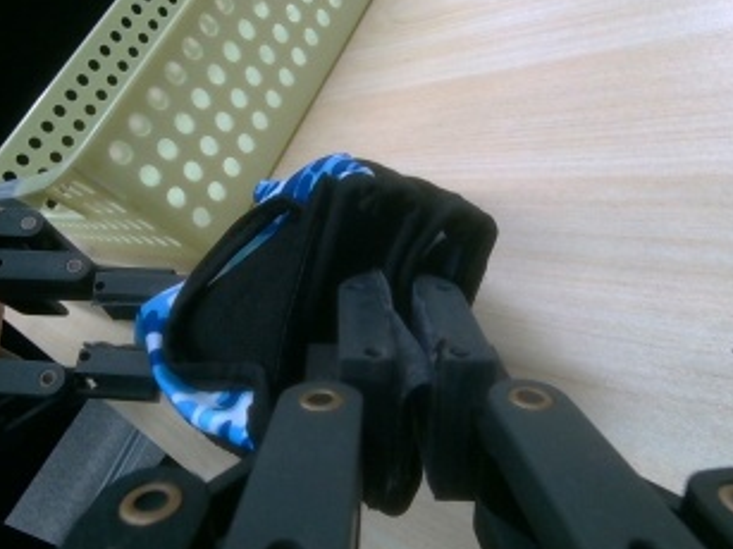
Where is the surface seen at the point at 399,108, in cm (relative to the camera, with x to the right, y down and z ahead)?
(1.5, -7.5, 23.7)

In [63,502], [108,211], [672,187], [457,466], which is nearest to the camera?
[457,466]

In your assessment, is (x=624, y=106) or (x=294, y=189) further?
(x=624, y=106)

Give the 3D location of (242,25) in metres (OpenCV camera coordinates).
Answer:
(-0.060, -0.121, 0.250)

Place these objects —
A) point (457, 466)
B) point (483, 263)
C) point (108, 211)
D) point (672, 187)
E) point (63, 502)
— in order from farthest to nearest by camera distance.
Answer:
point (63, 502) > point (108, 211) > point (672, 187) > point (483, 263) > point (457, 466)

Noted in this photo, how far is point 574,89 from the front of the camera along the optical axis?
182mm

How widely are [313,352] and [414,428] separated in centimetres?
2.3

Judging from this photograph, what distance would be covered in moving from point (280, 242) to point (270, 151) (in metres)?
0.16

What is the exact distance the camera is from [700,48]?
0.16 meters

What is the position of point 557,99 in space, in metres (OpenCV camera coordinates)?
(0.067, -0.061, 0.185)

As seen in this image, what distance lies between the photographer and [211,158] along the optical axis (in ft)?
0.80

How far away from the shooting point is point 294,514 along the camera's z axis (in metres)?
0.05

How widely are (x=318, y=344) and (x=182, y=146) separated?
0.17 meters

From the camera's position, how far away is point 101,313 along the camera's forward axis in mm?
307

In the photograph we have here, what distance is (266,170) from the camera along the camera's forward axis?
269 mm

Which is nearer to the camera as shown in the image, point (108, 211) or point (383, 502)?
point (383, 502)

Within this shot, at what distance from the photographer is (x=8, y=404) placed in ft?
0.47

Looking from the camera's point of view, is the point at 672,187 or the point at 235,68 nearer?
the point at 672,187

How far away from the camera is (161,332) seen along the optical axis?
0.12m

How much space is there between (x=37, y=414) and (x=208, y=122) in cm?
14.9

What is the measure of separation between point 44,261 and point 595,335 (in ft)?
0.54

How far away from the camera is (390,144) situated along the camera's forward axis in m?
0.23

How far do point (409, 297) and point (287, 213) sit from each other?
0.04m
